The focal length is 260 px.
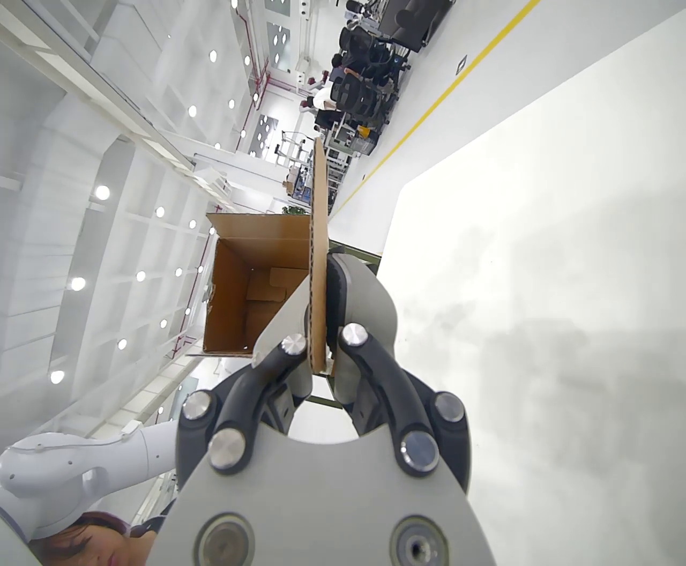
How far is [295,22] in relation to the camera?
17.362ft

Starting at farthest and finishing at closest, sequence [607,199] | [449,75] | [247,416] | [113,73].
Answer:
[113,73] → [449,75] → [607,199] → [247,416]

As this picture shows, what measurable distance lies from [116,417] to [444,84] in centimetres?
731.8

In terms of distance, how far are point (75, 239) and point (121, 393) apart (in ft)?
10.510

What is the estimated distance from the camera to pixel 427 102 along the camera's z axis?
7.682 ft

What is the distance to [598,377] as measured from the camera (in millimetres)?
165

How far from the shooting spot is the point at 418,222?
51.2 cm

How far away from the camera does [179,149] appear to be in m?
4.762

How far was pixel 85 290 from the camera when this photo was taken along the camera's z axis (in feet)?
12.809

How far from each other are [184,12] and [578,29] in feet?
19.431

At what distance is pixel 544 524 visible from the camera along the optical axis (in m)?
0.164

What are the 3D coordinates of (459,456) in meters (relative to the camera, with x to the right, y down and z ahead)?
(0.029, 0.044, 0.058)

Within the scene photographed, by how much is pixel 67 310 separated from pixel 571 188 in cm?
564.7

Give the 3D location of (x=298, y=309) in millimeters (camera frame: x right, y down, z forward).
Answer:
(-15, 15, 101)

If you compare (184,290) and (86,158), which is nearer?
(86,158)

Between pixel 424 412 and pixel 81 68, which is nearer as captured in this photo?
pixel 424 412

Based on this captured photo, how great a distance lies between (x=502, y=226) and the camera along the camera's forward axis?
11.69 inches
